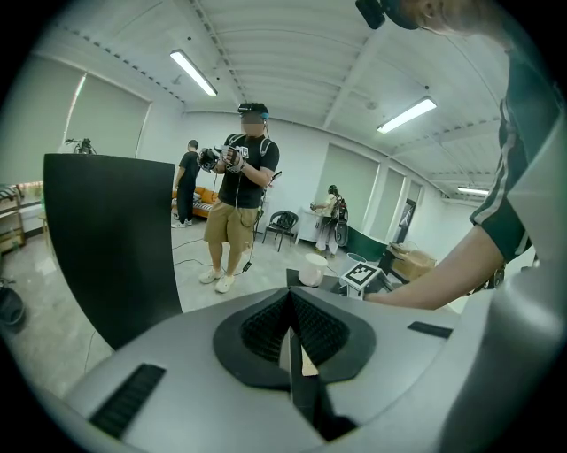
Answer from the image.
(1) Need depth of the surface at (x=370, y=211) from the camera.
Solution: 3.25 metres
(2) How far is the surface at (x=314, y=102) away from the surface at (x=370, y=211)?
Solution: 2.94 metres
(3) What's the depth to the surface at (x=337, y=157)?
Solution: 3.01 metres
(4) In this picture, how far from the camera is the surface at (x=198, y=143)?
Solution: 2.77 metres
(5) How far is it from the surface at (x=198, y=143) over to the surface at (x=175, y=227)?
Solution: 2.25 metres
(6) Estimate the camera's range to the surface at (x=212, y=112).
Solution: 2.60 metres
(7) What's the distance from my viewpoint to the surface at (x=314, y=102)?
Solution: 2.00 metres
